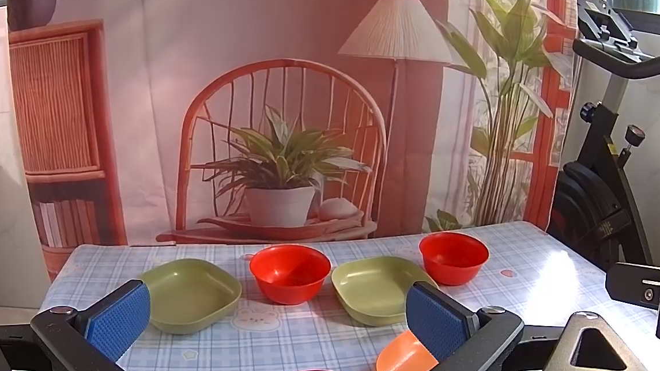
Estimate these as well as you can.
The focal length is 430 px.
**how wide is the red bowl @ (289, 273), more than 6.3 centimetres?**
yes

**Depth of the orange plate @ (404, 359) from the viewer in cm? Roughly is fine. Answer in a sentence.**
I'd say 49 centimetres.

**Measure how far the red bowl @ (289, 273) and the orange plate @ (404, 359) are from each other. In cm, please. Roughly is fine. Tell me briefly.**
Around 24 centimetres, point to point.

